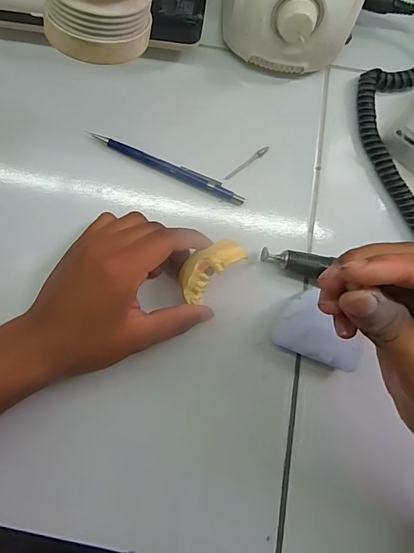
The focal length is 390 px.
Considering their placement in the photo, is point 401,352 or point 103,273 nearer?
point 401,352

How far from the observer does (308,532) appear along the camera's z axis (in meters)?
0.324

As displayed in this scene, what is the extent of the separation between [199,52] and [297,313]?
0.234 meters

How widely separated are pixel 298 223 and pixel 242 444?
0.174 m

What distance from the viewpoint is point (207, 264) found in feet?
0.916

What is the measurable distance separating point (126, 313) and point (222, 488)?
0.159 m

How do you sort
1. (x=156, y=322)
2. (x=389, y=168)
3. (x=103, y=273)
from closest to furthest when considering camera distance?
1. (x=103, y=273)
2. (x=156, y=322)
3. (x=389, y=168)

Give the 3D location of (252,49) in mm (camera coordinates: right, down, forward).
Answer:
(37, -190, 305)

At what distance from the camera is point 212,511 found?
1.053 ft

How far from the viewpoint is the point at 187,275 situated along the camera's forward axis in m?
0.285

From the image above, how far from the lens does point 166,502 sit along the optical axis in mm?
317

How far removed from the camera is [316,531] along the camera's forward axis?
1.067 ft

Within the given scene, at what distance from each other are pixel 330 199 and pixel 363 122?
0.072 m

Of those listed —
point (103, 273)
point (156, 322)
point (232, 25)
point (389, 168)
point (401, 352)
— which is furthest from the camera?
point (389, 168)

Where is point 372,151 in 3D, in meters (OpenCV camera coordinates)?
(0.135, -0.109, 0.337)

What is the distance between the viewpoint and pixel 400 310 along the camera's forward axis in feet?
0.692

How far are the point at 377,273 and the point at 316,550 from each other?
23.1cm

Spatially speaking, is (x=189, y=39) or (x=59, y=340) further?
(x=189, y=39)

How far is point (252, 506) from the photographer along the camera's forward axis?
0.323m

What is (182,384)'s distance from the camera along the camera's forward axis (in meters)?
0.317

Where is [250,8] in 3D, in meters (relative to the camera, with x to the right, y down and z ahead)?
(0.034, -0.211, 0.281)

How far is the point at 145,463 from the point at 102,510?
0.144 ft

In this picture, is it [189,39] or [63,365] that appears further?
[189,39]
